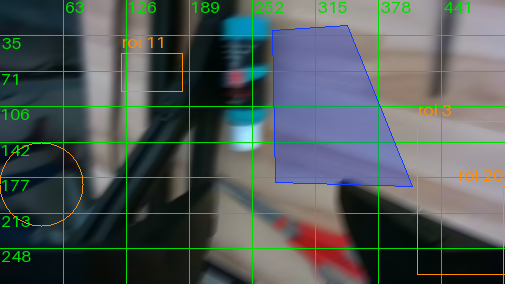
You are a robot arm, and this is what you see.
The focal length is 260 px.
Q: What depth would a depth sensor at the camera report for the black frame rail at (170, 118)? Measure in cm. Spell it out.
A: Twenty centimetres.
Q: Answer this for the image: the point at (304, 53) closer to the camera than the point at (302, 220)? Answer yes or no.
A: Yes.
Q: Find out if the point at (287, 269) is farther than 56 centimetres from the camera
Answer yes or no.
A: No.
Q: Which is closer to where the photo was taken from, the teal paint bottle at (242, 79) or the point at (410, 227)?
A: The point at (410, 227).
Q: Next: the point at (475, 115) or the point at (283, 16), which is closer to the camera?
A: The point at (475, 115).
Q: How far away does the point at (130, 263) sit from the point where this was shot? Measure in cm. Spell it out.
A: Five centimetres.
